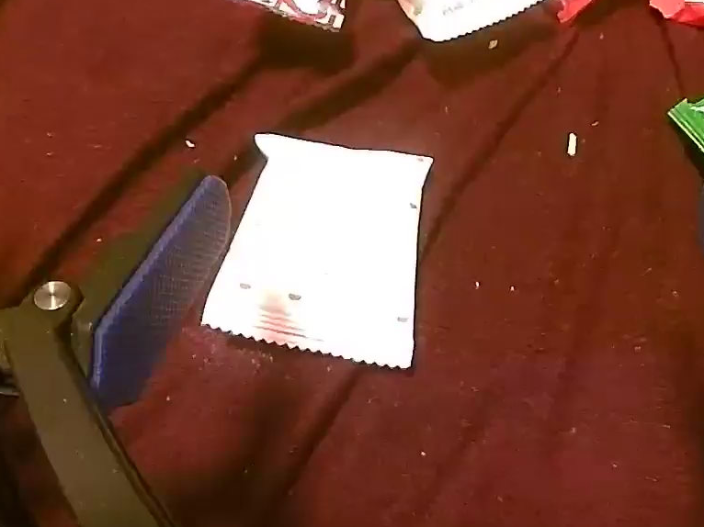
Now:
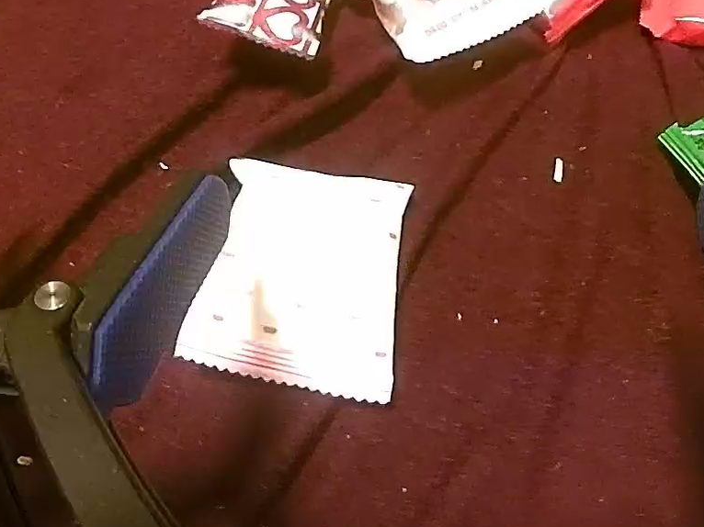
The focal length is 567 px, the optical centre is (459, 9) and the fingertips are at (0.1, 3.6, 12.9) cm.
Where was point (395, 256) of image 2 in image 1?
[415, 225]
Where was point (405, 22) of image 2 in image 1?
[423, 3]
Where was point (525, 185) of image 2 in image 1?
[540, 158]
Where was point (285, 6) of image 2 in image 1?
out of view
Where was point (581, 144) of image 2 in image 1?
[594, 120]
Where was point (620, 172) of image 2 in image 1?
[632, 146]
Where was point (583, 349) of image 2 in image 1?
[596, 317]
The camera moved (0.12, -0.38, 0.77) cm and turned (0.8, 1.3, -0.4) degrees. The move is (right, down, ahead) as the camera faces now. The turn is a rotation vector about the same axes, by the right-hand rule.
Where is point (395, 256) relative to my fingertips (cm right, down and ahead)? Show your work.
In image 1: (415, 225)
Lens distortion: too large to triangulate
Depth ≈ 15.1 cm
Right of the camera ≈ -1.8 cm
Down from the camera ≈ 7.1 cm
Offset = (right, down, depth) − fingertips = (-1.8, 7.1, 15.1) − (0.1, 3.6, 12.9) = (-1.9, 3.5, 2.2) cm
Would closing now pinch that exact spot? no
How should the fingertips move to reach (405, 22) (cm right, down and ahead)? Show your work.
In image 1: (423, 3)
Lens distortion: small
With the camera's turn undone = (423, 3) rotated by (-0.8, -1.3, 0.4) degrees = (410, 11)
Shift in y = 11 − 22 = -11 px
Pixels from centre = 11 − 9 = 2 px
Depth = (focal length × move down − pixels from centre × move ahead) / shift = (567 × (-0.38) − 2 × 0.77) / (-11) = (-215.46 − 1.54) / (-11) = -217 / (-11) = 19.7 cm
Right of the camera = (x − centre x) × depth / focal length = (405 − 459) × 19.7 / 567 = -1.9 cm
Down from the camera = (y − centre y) × depth / focal length = (22 − 9) × 19.7 / 567 = 0.5 cm
Offset = (right, down, depth) − fingertips = (-1.9, 0.5, 19.7) − (0.1, 3.6, 12.9) = (-2.0, -3.1, 6.8) cm
Would closing now pinch that exact spot? no
